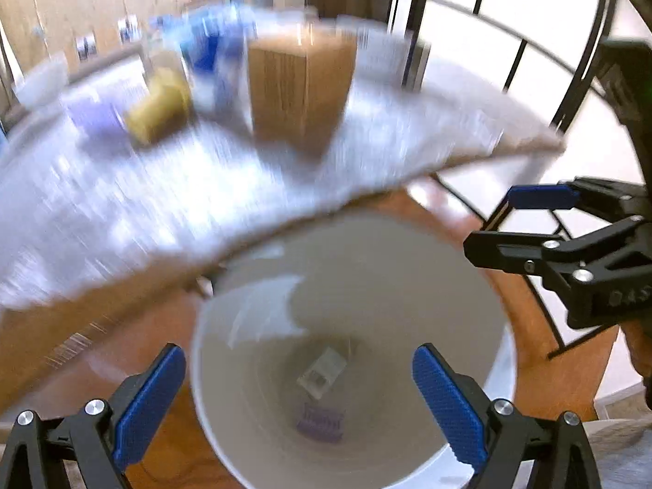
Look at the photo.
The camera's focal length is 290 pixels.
[request] Is the medicine box at pixel x=321, y=371 more than 0.07 m wide, edge to edge?
[reply] no
[request] In terms of distance to the camera, which is greater: the brown box at pixel x=300, y=81 or the medicine box at pixel x=321, y=371?
[reply] medicine box
[request] I want to know how far the purple hair roller is from the camera. [m] Leave out the unit.
[reply] 0.365
